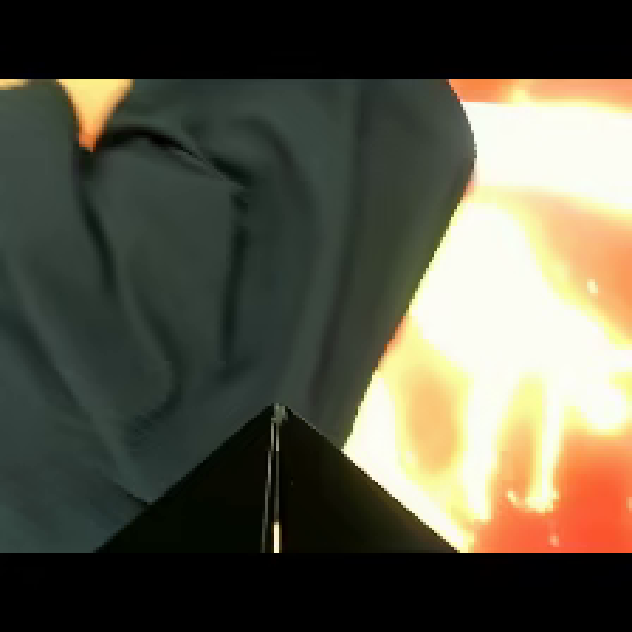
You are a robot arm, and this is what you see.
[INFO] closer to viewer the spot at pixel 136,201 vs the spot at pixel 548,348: the spot at pixel 548,348
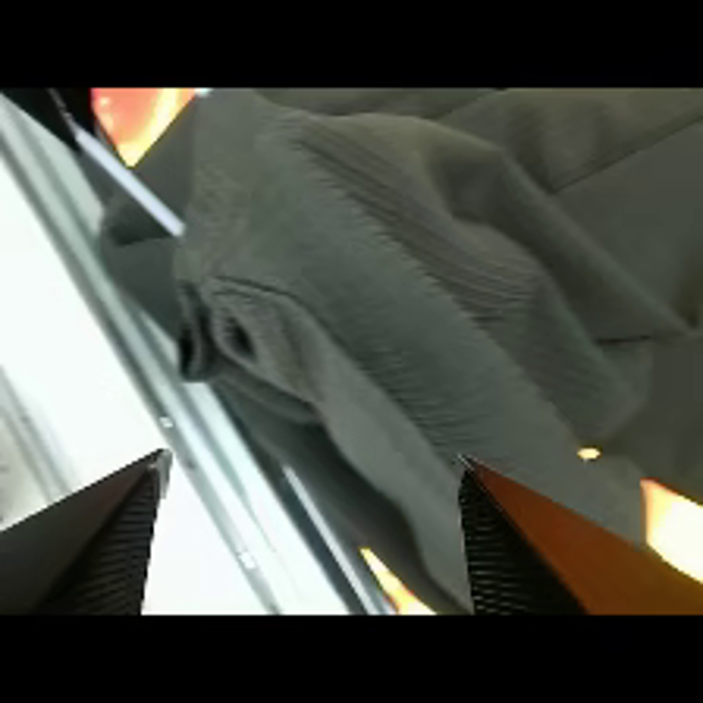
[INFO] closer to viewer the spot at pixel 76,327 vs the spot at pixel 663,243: the spot at pixel 663,243
